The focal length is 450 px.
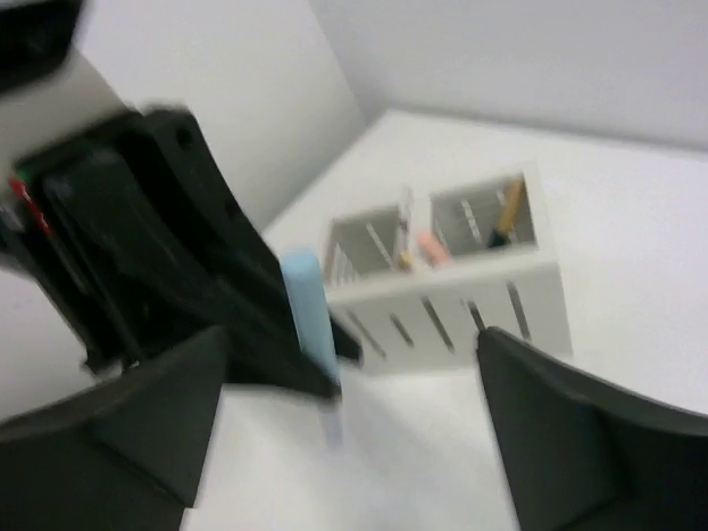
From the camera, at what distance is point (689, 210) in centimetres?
40.3

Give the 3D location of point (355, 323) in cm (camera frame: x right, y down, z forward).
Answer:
(0.1, 4.7, 36.5)

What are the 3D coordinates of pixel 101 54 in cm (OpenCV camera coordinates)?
(-32.3, -27.1, 57.6)

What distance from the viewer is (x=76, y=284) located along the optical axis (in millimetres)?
165

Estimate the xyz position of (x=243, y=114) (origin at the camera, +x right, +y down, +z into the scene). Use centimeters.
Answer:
(-17.5, -24.1, 71.7)

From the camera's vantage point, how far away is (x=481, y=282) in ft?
1.01

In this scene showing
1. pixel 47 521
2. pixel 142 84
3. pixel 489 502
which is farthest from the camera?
pixel 142 84

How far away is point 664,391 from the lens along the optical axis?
32.0cm

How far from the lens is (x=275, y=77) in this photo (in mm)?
730

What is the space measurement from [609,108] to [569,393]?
49.9 cm

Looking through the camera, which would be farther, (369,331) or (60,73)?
(369,331)

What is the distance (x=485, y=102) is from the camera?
0.61 m

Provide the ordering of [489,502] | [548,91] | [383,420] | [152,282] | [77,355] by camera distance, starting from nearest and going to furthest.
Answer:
[152,282] → [489,502] → [383,420] → [548,91] → [77,355]

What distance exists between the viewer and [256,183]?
0.76m

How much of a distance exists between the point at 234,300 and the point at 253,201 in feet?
2.09

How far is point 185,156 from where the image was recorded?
16.5 cm

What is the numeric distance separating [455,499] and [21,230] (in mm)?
325

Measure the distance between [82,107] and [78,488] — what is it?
0.14m

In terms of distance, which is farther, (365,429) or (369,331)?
(365,429)

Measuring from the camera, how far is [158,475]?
0.10m

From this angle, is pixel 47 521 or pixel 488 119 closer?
pixel 47 521

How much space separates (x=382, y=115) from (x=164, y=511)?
0.78 metres

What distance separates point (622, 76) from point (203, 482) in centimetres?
58.5
